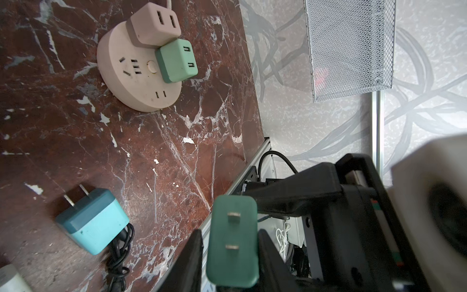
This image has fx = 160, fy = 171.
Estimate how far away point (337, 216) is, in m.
0.10
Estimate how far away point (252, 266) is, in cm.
8.1
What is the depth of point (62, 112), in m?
0.16
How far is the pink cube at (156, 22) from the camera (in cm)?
18.5
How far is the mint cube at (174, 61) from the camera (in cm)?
21.6
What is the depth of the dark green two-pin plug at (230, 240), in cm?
8.7
